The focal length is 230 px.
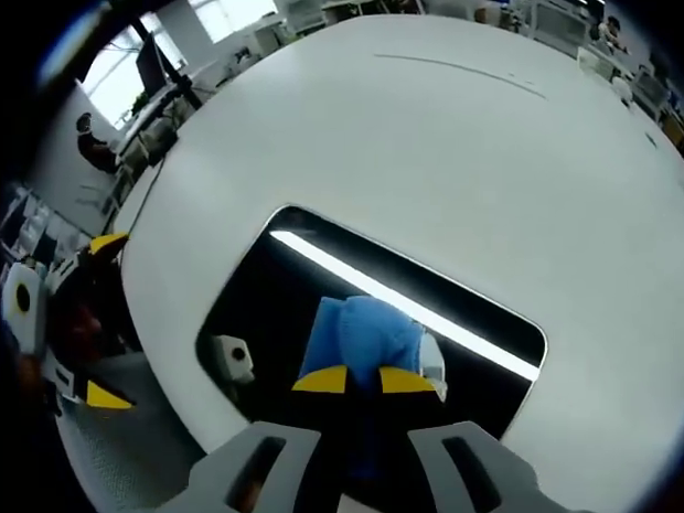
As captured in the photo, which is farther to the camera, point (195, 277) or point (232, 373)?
point (195, 277)

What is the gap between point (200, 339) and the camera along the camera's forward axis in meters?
0.17

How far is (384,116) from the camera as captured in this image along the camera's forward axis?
0.715 feet

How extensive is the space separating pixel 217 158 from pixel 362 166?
0.23 metres

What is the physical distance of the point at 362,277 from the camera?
0.15m

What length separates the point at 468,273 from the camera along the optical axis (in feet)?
0.45

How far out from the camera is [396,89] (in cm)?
23.8

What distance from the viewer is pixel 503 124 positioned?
0.580 ft

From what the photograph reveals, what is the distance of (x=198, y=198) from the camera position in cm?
25.5

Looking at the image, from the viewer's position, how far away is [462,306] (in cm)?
12.4

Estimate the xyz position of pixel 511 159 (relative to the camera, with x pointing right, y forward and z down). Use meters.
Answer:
(0.154, 0.158, -0.091)

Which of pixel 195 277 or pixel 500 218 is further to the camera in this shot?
pixel 195 277

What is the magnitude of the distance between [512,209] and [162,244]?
1.278 feet

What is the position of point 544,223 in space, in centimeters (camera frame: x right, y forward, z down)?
(15.8, 13.0, -2.8)

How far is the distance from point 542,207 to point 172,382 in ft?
1.24

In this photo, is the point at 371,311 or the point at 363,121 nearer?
the point at 371,311

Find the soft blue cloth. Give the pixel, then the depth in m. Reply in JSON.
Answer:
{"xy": [361, 334], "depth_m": 0.105}

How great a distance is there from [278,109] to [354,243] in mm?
268
